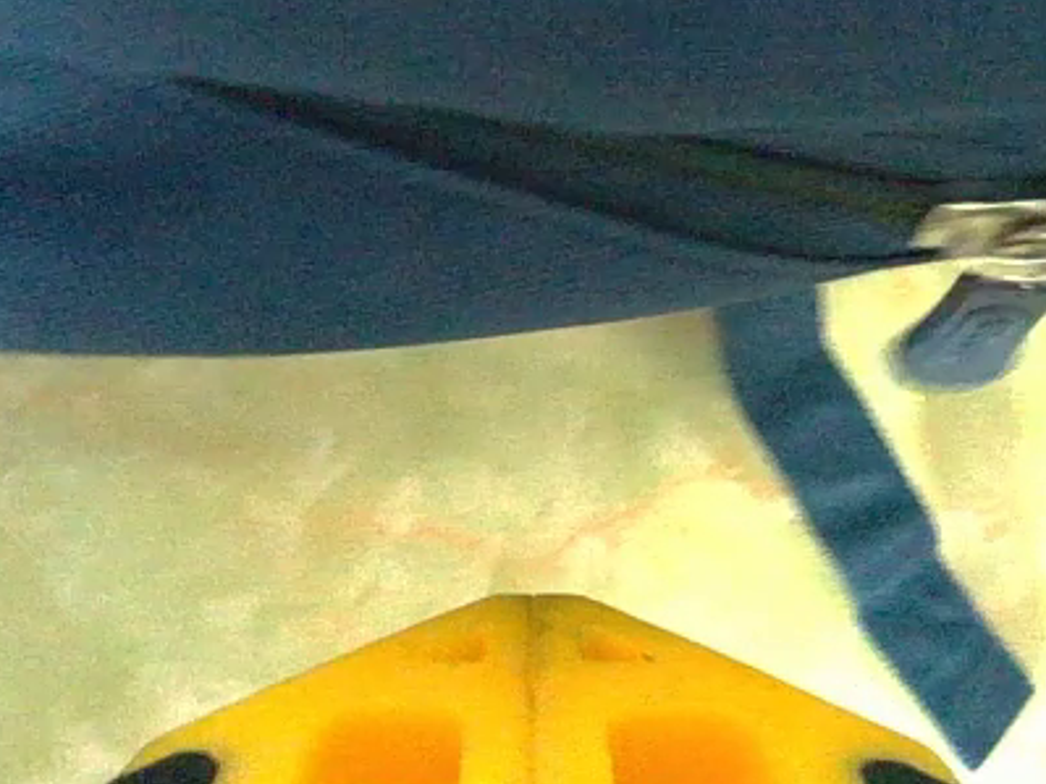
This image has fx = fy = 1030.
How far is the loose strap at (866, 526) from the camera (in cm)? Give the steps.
Actual size ≈ 2.5 cm
Opposite edges: (824, 551), (917, 498)
Size in pixels = √((917 - 824)² + (551 - 498)²) = 107 px
Distance = focal length · actual size / size in pixels = 1030 · 2.5 / 107 = 24.1 cm
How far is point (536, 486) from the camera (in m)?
0.217
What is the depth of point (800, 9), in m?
0.083
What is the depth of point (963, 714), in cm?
21.9
